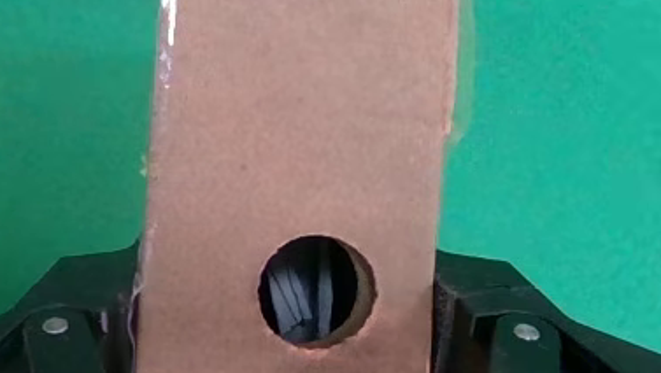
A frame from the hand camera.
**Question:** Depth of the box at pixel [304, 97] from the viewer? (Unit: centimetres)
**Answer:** 13.6

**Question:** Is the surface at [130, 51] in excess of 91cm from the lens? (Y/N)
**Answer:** N

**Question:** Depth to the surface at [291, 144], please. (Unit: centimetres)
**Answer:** 13.5

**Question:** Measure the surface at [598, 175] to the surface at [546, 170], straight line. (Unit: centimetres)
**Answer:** 2.8

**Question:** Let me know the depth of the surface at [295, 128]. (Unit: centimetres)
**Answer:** 13.6

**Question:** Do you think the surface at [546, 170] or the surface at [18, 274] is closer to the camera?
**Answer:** surface at [18, 274]

